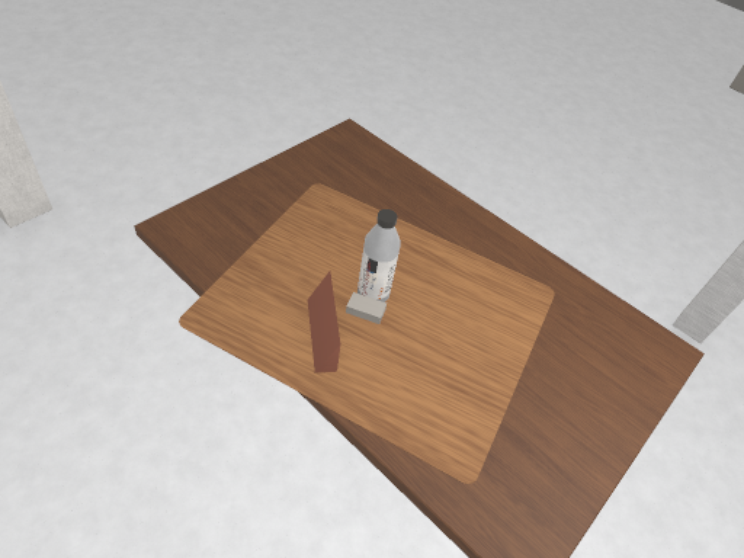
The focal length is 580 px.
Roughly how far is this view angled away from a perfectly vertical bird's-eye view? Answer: Approximately 41 degrees.
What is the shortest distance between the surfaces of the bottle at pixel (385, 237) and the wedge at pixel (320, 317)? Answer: Approximately 5.4 cm.
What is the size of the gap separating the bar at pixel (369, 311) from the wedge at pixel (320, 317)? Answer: Approximately 2.7 cm.
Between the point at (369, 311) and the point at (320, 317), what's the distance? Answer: Approximately 8.7 cm.
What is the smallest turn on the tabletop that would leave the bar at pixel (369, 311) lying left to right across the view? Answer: Approximately 19 degrees.
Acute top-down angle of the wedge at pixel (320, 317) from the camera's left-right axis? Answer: Approximately 81 degrees.
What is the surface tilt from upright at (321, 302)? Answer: Approximately 25 degrees.
